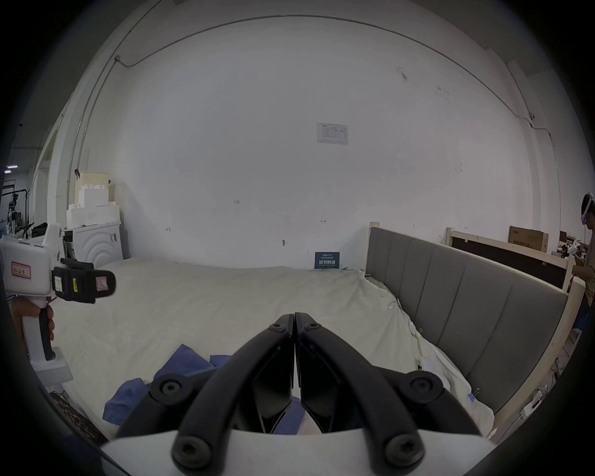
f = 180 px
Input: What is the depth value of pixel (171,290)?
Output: ~73.1 centimeters
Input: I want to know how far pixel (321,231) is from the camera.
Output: ~121.8 centimeters
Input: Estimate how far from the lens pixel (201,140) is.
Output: ~109.9 centimeters
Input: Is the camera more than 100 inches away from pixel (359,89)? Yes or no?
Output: no
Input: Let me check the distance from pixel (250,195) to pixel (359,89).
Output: ~123.5 centimeters
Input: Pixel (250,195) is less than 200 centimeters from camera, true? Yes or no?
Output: yes
